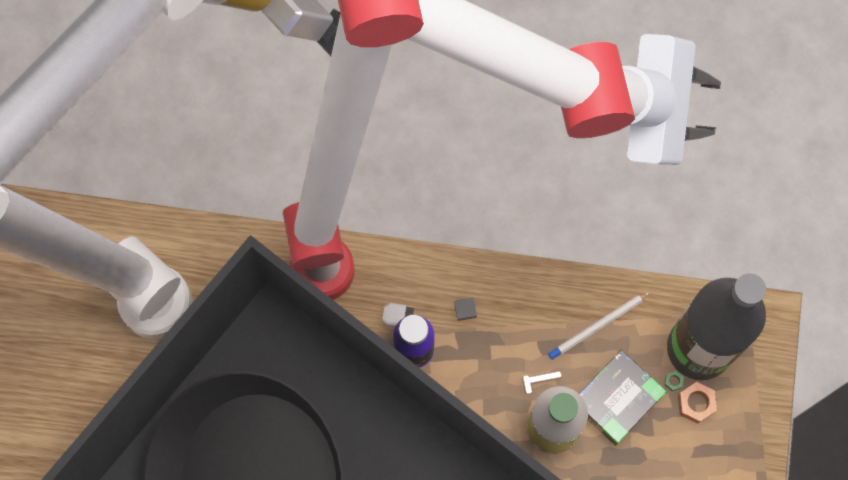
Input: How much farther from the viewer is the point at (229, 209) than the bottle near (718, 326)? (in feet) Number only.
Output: 3.9
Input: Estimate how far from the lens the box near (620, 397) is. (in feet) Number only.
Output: 6.0
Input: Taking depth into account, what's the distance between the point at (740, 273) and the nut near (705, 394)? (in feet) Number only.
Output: 3.3
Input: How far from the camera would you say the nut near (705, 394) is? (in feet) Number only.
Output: 6.0
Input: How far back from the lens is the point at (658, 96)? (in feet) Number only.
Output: 4.5
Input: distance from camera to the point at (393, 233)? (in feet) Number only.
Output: 9.2
